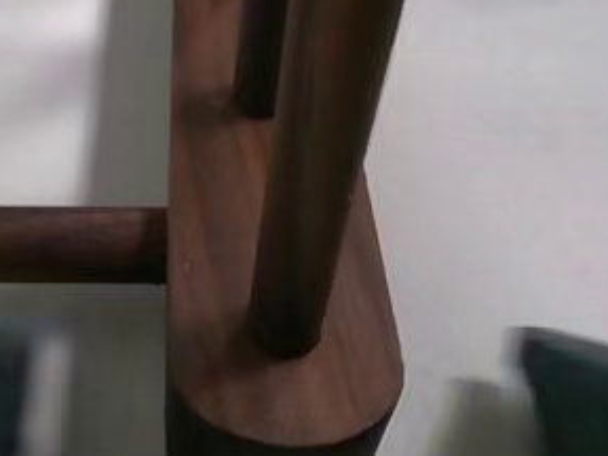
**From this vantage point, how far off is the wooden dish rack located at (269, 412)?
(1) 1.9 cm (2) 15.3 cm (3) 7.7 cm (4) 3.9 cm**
(3) 7.7 cm

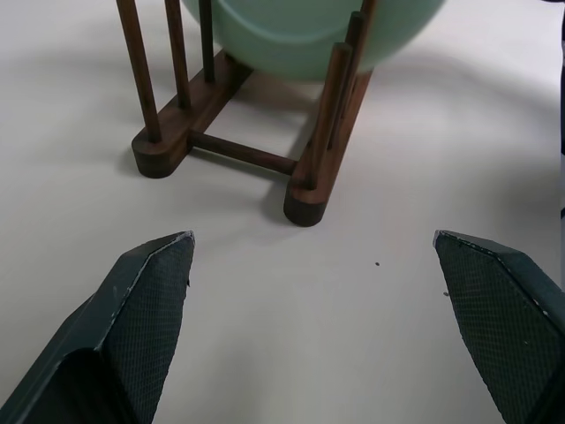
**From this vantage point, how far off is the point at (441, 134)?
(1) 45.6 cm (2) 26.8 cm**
(2) 26.8 cm

